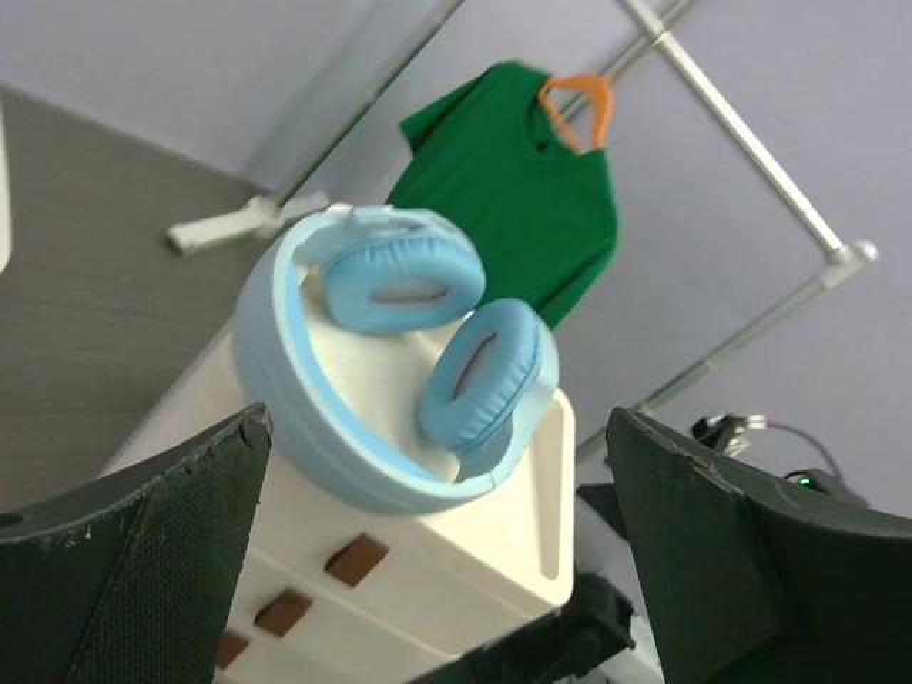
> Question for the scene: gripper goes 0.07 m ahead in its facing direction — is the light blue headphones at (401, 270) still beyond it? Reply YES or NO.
YES
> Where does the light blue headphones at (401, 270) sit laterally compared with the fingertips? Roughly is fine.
Left 0.03 m
